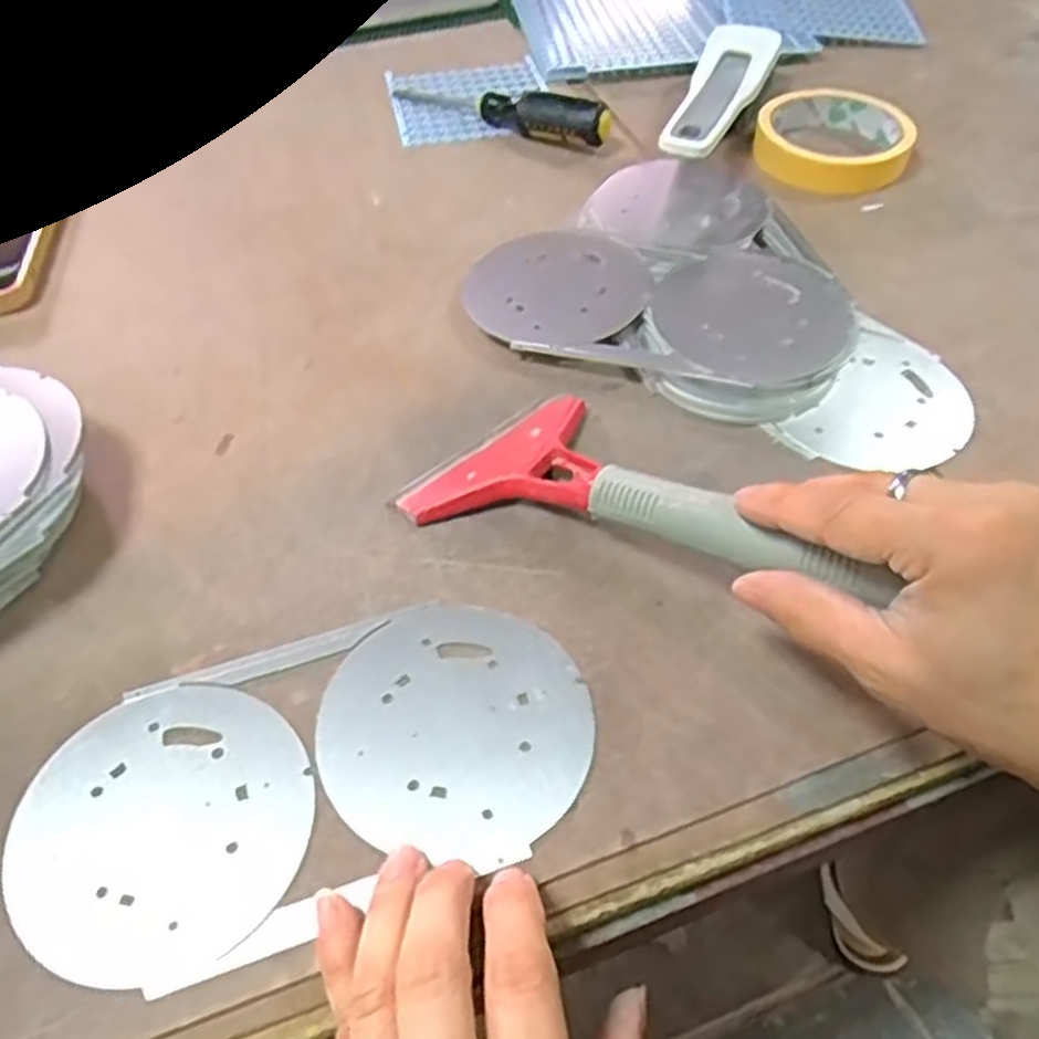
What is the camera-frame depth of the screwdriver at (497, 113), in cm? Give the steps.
Edges: (393, 95), (612, 126)
True span across the line of sight ≈ 14.4 cm
Span in the image = √((612 - 393)² + (126 - 95)²) = 221 px
Focal length ≈ 850 px
Distance = focal length × true span / span in the image = 850 × 14.4 / 221 = 55.4 cm
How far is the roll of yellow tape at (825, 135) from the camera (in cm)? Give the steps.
Edges: (754, 129), (913, 152)
True span across the line of sight ≈ 9.8 cm
Span in the image = √((913 - 754)² + (152 - 129)²) = 161 px
Distance = focal length × true span / span in the image = 850 × 9.8 / 161 = 51.7 cm
